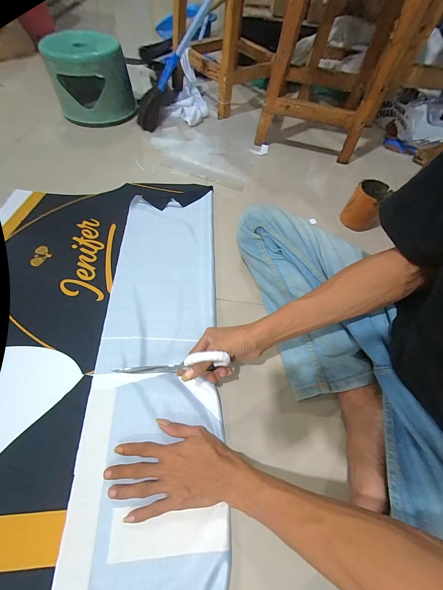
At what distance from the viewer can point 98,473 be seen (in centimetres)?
34.2

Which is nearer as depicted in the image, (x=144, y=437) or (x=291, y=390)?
(x=144, y=437)

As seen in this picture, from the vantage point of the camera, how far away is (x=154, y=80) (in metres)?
1.117

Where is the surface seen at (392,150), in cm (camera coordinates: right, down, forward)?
(64.3, -54.6, 87.5)

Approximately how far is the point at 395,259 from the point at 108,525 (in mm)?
531

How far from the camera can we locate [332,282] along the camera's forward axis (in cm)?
35.2

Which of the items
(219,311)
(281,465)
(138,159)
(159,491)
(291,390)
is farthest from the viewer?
(138,159)

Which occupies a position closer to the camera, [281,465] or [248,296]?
[281,465]

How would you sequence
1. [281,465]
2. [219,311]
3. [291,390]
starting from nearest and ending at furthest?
[281,465]
[291,390]
[219,311]

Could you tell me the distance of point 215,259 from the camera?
56.1 centimetres

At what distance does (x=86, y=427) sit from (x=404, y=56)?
152.5 cm

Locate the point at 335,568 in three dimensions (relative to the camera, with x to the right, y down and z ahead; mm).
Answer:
(95, 228, 193)

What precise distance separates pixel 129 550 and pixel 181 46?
1349mm

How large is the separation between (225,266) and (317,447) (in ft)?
1.277

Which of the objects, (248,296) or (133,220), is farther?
(133,220)

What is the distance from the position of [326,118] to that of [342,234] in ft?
1.147

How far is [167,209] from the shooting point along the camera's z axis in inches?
24.37

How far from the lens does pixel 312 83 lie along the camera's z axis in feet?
2.827

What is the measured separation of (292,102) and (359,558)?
0.951 metres

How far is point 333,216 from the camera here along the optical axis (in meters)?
0.715

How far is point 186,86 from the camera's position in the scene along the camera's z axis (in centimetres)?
93.9

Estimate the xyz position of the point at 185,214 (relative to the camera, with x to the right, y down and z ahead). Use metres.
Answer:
(-0.095, -0.212, 0.614)

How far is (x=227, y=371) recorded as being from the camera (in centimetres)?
36.1
